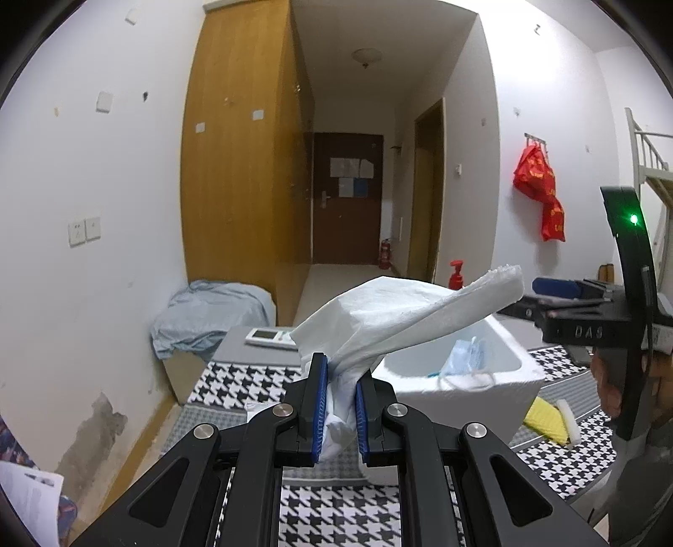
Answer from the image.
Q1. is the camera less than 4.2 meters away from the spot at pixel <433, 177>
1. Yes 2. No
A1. 1.

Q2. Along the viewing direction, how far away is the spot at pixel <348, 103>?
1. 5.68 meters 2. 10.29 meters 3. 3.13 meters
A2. 3.

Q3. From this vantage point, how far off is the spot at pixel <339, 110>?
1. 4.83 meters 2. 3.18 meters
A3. 2.

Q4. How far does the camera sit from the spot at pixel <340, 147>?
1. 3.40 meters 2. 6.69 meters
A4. 1.

